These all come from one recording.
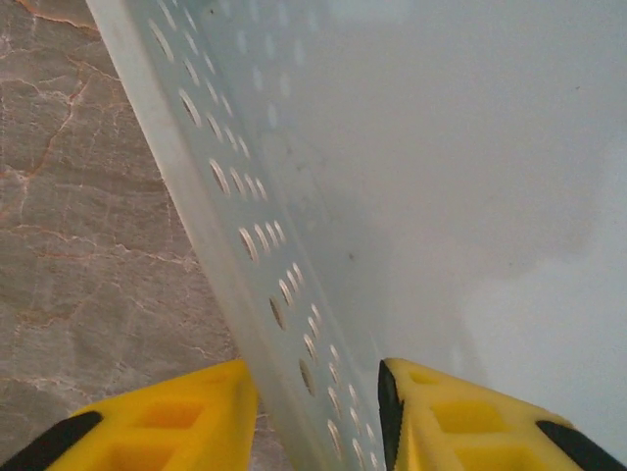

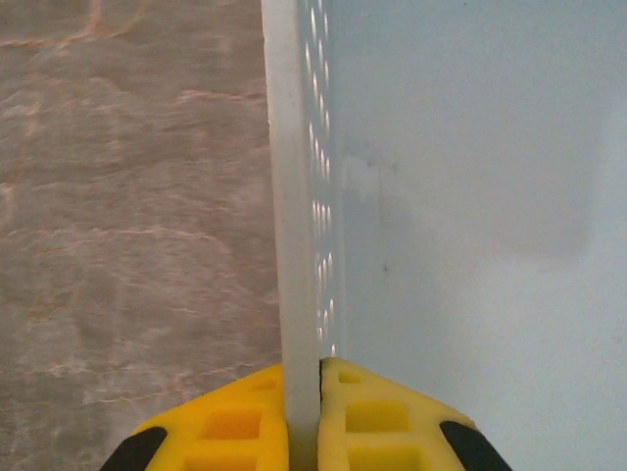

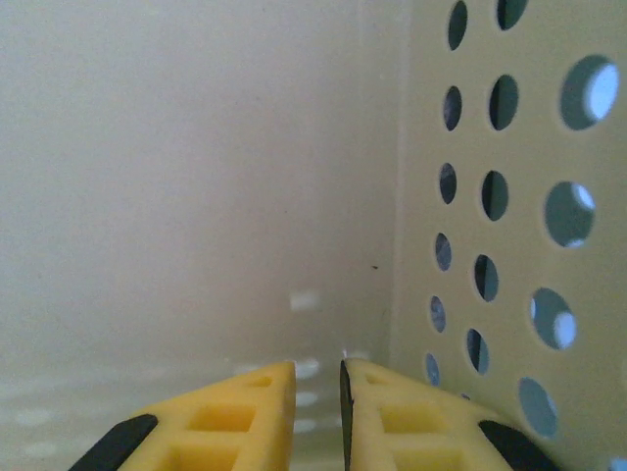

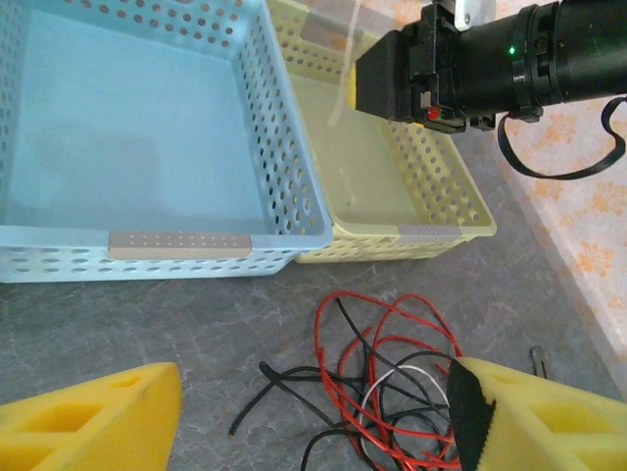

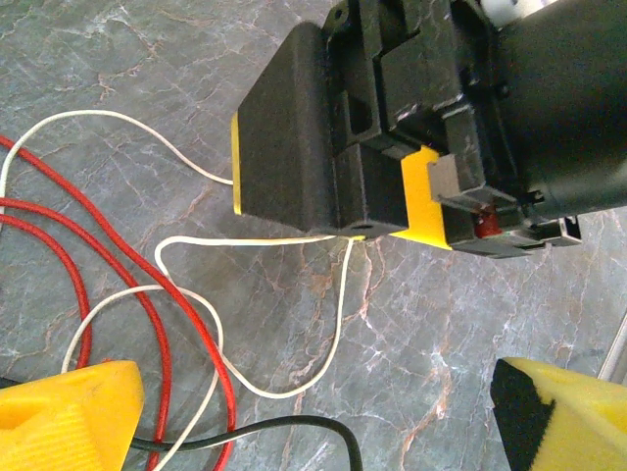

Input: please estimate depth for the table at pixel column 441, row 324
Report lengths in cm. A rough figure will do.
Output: 21
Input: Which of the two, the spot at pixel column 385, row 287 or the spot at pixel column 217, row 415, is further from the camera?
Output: spot at pixel column 385, row 287
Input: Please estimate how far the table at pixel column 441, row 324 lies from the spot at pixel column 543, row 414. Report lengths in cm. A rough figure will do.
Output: 15
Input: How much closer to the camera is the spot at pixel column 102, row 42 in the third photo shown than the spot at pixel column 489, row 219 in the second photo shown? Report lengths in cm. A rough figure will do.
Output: 5
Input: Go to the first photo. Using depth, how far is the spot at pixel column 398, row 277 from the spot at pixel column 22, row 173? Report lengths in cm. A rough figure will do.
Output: 15
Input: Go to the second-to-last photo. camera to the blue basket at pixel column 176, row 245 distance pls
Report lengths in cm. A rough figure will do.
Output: 21
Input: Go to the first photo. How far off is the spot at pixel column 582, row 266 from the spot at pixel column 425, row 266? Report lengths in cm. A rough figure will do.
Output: 6
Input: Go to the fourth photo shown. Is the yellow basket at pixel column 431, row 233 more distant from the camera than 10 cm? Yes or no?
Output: yes
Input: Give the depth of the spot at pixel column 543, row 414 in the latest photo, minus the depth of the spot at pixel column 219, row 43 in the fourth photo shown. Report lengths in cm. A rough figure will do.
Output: -35
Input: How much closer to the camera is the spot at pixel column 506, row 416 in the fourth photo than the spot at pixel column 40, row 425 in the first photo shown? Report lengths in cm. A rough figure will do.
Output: 9
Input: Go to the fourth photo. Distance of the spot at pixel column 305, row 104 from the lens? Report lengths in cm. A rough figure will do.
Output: 47
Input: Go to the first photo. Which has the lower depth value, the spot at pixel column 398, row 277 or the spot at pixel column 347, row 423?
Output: spot at pixel column 347, row 423
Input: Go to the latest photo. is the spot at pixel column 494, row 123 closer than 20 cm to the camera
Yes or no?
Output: yes
